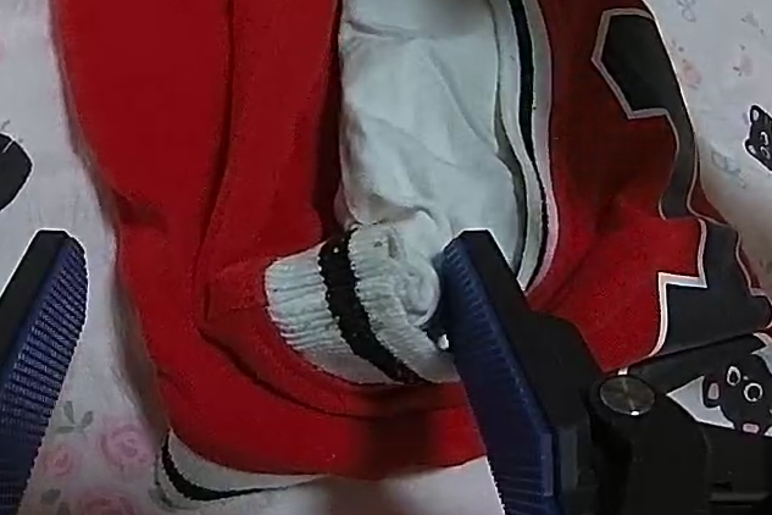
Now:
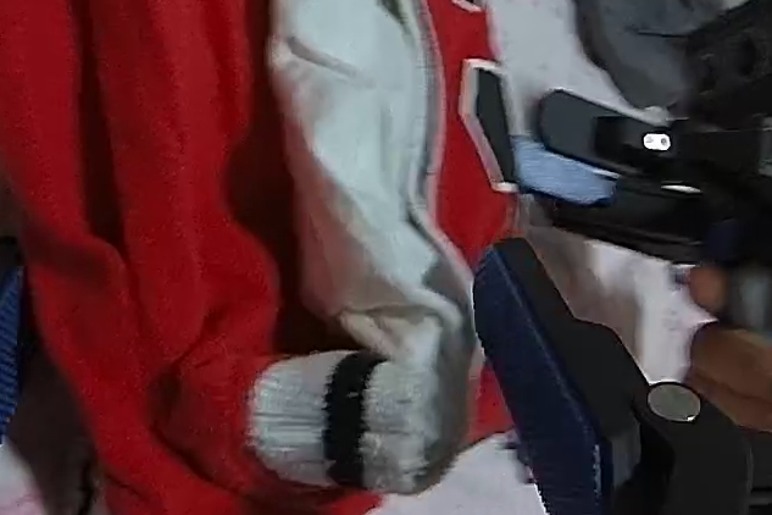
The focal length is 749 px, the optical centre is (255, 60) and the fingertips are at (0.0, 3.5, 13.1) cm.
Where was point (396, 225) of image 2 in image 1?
[426, 149]
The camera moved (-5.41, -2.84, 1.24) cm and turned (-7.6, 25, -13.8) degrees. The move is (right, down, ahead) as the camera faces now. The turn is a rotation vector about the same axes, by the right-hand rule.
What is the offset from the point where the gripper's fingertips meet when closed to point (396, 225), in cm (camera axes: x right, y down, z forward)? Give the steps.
Match in image 1: (426, 149)
Lens distortion: small
Without the rotation = (426, 149) rotated by (7.6, -25, 13.8) degrees = (82, 47)
Shift in x = 82 - 396 = -314 px
Pixels from centre = 82 - 255 = -173 px
Depth = (focal length * move right - pixels from centre * move ahead) / shift = (749 * (-5.41) - (-173) * 1.24) / (-314) = (-4052.09 - (-214.52)) / (-314) = -3837.57 / (-314) = 12.2 cm
Right of the camera ≈ 2.4 cm
Down from the camera ≈ 2.8 cm
Offset = (right, down, depth) - fingertips = (2.4, 2.8, 12.2) - (0.0, 3.5, 13.1) = (2.4, -0.7, -0.9) cm
Between the fingers? maybe
